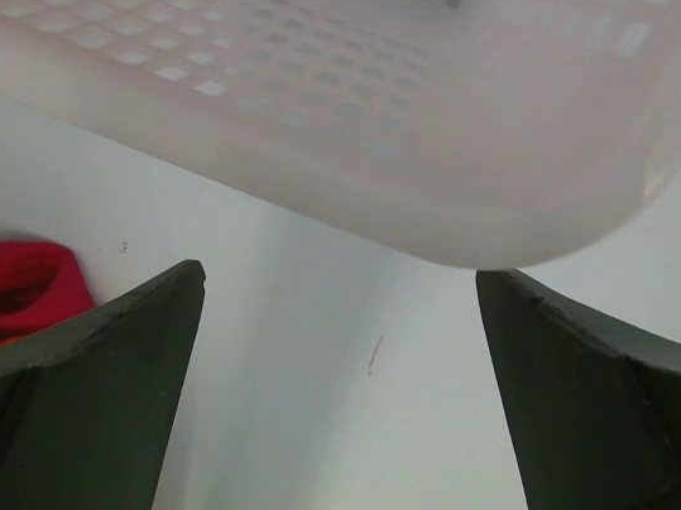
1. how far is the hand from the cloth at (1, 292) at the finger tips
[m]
0.204m.
